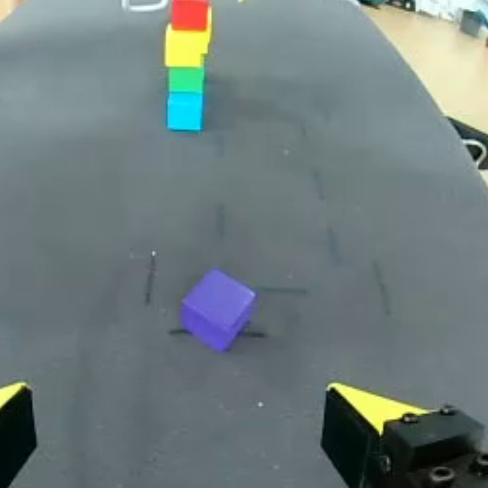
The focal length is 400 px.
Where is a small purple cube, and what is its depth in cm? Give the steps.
Position in the image: (216, 309)
Opposite edges: (196, 336), (237, 282)
Apparent size = sqrt((237 - 196)^2 + (336 - 282)^2) = 68 px
Real size: about 3.9 cm
Distance from the camera = focal length * real size / apparent size = 400 * 3.9 / 68 = 22.9 cm
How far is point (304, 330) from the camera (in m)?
0.24
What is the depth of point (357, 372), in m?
0.22
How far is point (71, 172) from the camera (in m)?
0.32
